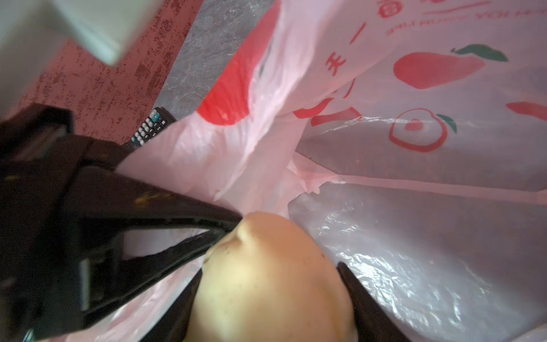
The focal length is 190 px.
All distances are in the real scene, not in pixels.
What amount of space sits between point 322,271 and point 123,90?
2.135 feet

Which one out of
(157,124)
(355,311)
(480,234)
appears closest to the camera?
(355,311)

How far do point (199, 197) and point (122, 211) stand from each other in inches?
1.16

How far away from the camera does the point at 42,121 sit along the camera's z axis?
8.5 centimetres

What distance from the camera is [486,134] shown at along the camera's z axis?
0.179 m

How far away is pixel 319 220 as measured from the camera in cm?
23.4

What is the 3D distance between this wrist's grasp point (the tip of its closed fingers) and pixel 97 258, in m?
0.071

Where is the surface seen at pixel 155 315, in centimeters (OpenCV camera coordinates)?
(-8.0, 9.7, 13.3)

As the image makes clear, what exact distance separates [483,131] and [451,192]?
6.1 cm

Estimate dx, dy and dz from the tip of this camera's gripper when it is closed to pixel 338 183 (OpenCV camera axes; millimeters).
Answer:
(84, -31, 140)

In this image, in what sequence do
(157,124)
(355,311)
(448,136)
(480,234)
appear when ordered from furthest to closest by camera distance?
(157,124), (448,136), (480,234), (355,311)

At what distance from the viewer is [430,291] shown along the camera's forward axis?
0.171 meters

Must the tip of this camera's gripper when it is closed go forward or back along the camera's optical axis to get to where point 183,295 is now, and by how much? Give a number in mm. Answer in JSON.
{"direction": "back", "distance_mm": 21}

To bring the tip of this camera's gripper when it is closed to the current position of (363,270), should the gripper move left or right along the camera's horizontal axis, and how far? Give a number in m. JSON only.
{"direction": "right", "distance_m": 0.098}

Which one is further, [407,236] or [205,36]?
[205,36]

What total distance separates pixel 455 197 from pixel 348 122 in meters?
0.128

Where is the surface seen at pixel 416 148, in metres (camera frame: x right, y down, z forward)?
(0.155, -0.018, 0.203)

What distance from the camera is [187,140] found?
0.081m

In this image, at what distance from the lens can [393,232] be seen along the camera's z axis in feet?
0.641

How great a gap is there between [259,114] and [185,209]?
1.91 inches

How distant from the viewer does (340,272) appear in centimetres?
8.4

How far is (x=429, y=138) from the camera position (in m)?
0.200

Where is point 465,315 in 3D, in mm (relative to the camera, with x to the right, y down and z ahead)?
(161, 115, 158)

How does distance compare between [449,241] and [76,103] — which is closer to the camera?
[449,241]

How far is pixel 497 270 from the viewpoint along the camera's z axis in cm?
15.6

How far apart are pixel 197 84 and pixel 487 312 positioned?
532 mm

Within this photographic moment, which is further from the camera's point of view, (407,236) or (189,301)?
(407,236)
